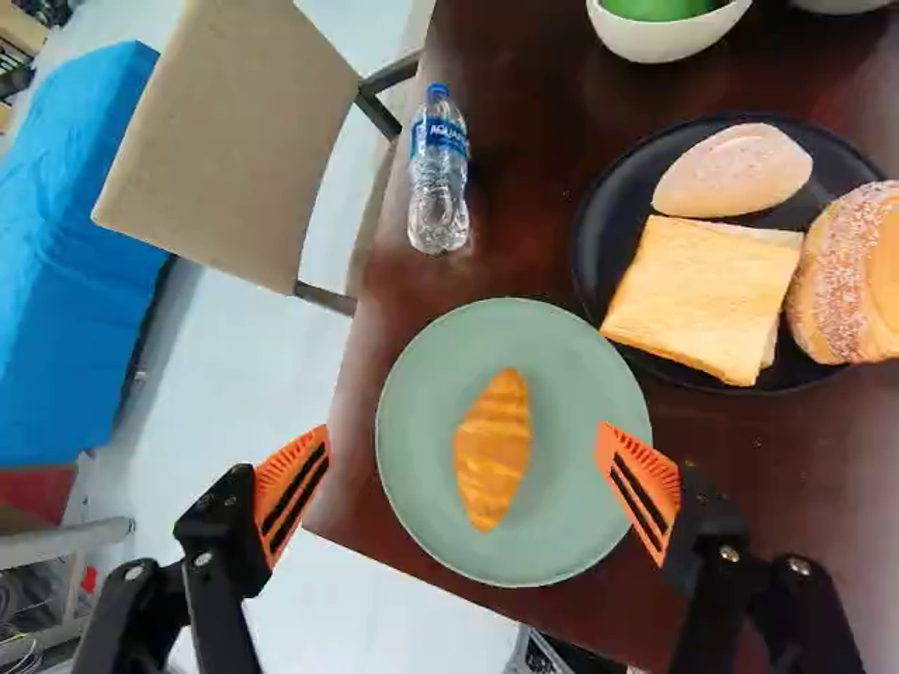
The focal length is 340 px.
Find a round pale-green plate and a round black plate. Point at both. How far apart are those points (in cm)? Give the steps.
Round pale-green plate: at (576, 386), depth ≈ 30.4 cm
Round black plate: at (606, 252), depth ≈ 32.4 cm
Gap across the image ≈ 13.3 cm
Depth gap = 32.4 - 30.4 = 2.0 cm
Distance = √(gap across the image² + depth gap²) = √(13.3² + 2.0²) = 13.4 cm
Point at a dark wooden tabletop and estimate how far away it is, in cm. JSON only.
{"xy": [528, 212], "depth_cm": 36.5}
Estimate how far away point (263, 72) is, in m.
0.57
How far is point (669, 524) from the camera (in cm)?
11.7
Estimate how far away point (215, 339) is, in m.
1.52
